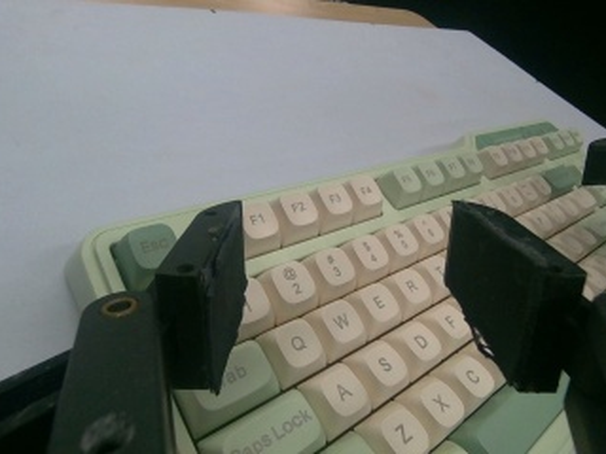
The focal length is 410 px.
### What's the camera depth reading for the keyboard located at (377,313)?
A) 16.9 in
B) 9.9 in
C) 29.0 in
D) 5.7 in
D) 5.7 in

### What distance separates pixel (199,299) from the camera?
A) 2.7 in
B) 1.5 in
A) 2.7 in

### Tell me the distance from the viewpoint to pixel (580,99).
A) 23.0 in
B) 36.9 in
A) 23.0 in

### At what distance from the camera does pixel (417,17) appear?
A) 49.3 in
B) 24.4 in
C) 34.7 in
B) 24.4 in

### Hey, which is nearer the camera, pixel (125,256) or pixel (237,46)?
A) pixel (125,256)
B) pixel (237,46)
A) pixel (125,256)

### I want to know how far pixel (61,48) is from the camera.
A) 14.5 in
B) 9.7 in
B) 9.7 in

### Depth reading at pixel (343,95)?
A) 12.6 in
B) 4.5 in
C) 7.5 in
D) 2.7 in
A) 12.6 in

